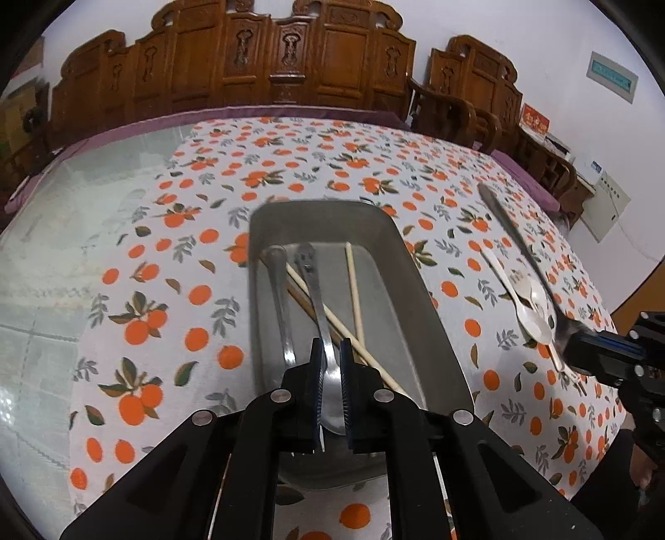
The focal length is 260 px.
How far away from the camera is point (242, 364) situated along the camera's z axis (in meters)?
0.173

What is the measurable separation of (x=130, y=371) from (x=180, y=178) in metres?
0.279

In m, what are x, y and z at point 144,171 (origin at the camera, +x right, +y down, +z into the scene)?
(-0.315, -0.187, 0.315)

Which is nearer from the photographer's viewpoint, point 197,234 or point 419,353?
point 419,353

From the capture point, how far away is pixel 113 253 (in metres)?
0.208

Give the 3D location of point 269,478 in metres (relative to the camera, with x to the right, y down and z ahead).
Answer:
(-0.015, 0.048, 0.048)

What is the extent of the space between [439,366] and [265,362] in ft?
0.405

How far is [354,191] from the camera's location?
1.083 feet

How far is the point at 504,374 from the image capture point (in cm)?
19.6

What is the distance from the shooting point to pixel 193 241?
23.7cm

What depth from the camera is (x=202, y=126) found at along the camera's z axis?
0.435 meters

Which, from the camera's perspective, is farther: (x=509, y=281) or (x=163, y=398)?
(x=509, y=281)

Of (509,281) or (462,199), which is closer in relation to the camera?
(509,281)

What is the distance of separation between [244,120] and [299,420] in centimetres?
59.6

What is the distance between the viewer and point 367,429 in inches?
2.69

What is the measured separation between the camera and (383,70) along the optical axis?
88.9cm

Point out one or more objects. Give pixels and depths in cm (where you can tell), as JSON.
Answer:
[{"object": "table", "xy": [62, 258]}, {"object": "metal tray", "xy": [416, 291], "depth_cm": 18.6}, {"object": "steel spoon", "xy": [322, 328], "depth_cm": 19.5}, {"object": "orange-print cloth", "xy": [166, 299], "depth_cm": 19.2}, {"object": "metal fork", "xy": [279, 299], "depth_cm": 20.9}]

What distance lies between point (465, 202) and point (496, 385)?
311 mm
